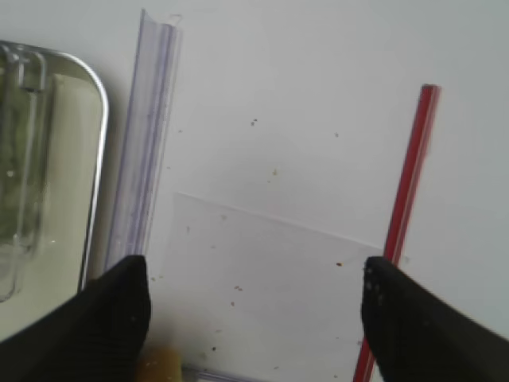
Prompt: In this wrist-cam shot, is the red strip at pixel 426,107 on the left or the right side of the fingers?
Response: right

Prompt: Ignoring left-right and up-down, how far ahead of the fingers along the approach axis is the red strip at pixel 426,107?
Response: 14.3 centimetres

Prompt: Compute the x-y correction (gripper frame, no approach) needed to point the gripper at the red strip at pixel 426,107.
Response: 10.7 centimetres to the right, 2.7 centimetres up

